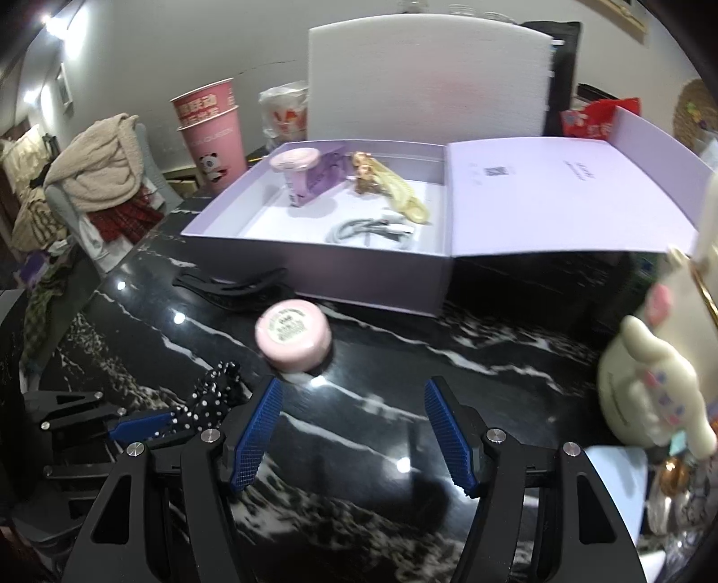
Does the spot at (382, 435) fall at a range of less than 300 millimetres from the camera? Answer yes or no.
Yes.
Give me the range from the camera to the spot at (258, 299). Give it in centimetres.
I'd say 22.1 centimetres.
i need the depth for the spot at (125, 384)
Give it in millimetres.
Depth: 175 millimetres.
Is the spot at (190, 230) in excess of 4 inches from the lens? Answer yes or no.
Yes.
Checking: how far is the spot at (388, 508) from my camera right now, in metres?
0.120 metres.
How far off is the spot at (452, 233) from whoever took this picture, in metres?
That's 0.164 metres.
